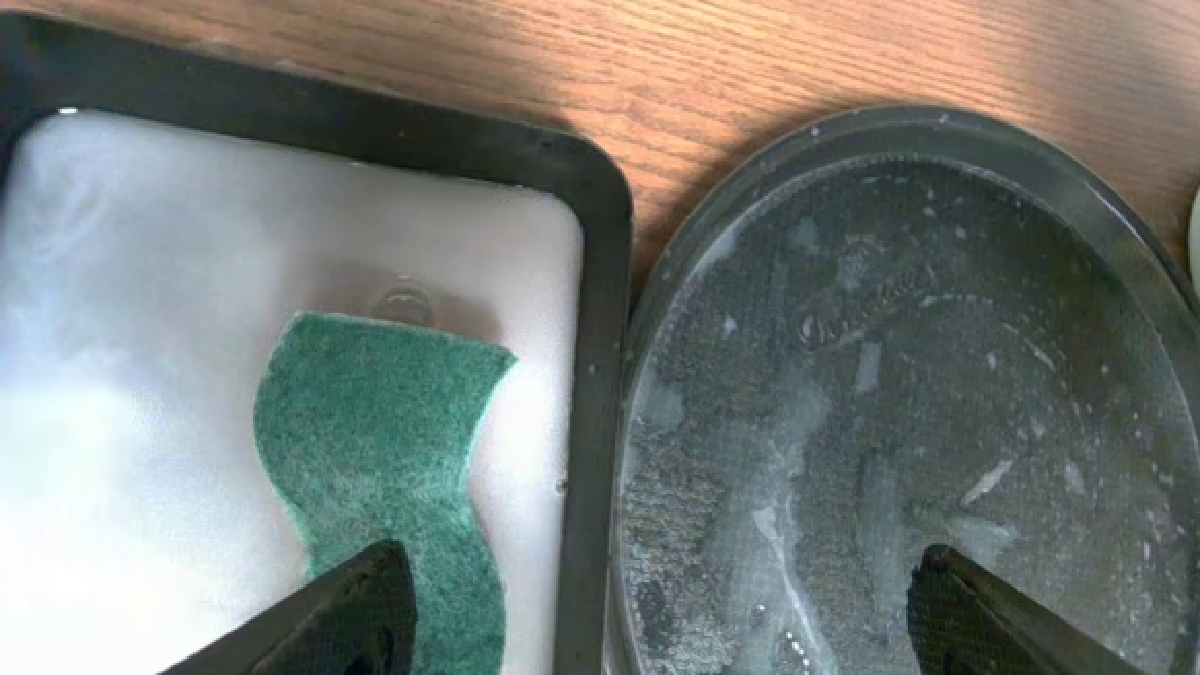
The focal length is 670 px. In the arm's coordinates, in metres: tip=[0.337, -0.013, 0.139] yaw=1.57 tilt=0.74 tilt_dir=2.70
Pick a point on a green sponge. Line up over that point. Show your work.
Green sponge: pixel (377, 385)
Spot straight below the gripper: (506, 520)
Error right in the picture ≈ -0.042 m
Error up in the picture ≈ 0.039 m
Picture right, in the arm's axes = (cos(yaw), sin(yaw)) = (cos(1.57), sin(1.57)) = (0.001, 1.000)
Picture up, in the arm's axes = (-sin(yaw), cos(yaw)) = (-1.000, 0.001)
Move = error right × picture right + error up × picture up = -0.042 × (0.001, 1.000) + 0.039 × (-1.000, 0.001) = (-0.039, -0.042) m
New position = tip + move = (0.337, -0.013) + (-0.039, -0.042) = (0.298, -0.055) m
Length of the move = √((-0.039)² + (-0.042)²) = 0.057 m
Lined up to begin with (within 0.02 m)? 0.057 ≥ 0.02, so no
